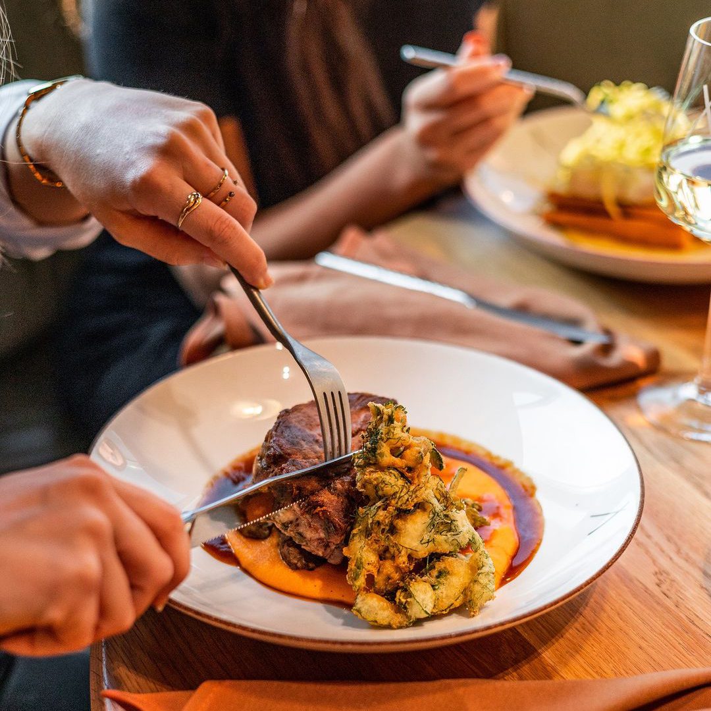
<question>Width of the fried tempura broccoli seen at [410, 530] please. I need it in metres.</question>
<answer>0.059 m, roughly.</answer>
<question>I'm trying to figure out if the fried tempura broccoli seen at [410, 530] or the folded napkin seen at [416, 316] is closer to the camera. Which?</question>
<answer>The fried tempura broccoli is in front.</answer>
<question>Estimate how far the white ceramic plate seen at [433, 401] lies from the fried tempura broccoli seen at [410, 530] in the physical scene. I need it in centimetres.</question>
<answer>Close to 15.8 cm.</answer>
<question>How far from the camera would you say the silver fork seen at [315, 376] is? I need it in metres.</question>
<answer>It's about 0.538 m away.</answer>
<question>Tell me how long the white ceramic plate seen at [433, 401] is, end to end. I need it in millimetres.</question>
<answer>Best guess, 280 mm.</answer>
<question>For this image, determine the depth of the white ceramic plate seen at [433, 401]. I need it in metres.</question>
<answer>It's 0.637 m away.</answer>
